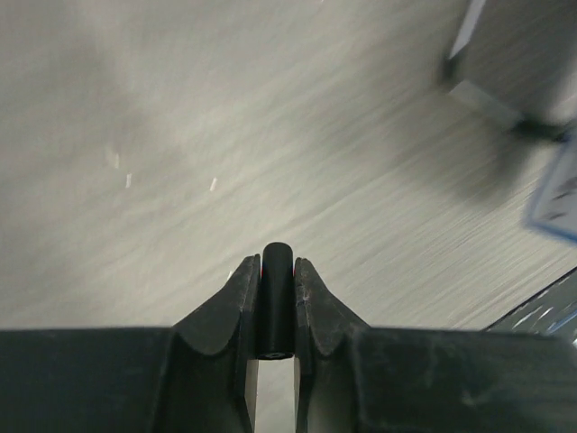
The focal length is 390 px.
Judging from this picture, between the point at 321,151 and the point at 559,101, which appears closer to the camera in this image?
the point at 321,151

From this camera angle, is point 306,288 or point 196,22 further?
point 196,22

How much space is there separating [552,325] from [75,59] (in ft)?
1.781

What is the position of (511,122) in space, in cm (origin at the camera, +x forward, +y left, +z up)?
(34.1, -19.4, 8.2)

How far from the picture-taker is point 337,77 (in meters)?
0.275

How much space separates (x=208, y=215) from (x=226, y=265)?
0.043 meters

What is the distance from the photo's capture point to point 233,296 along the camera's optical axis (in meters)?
0.102

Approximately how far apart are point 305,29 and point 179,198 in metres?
0.140

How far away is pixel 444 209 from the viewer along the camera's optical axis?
348 mm

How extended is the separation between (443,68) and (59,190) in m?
0.286

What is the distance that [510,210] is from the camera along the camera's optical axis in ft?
1.236

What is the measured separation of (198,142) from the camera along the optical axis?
257 millimetres

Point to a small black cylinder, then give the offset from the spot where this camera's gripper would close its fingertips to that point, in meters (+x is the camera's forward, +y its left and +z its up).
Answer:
(277,294), offset (-0.024, -0.002, -0.006)

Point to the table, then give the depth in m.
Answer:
(169, 135), 0.249 m

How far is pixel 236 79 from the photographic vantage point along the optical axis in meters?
0.252

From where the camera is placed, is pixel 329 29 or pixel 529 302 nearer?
pixel 329 29

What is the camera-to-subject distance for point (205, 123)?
0.835 feet

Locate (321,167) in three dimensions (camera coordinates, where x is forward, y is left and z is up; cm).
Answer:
(29.3, -2.4, 3.7)

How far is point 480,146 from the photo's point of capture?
339mm
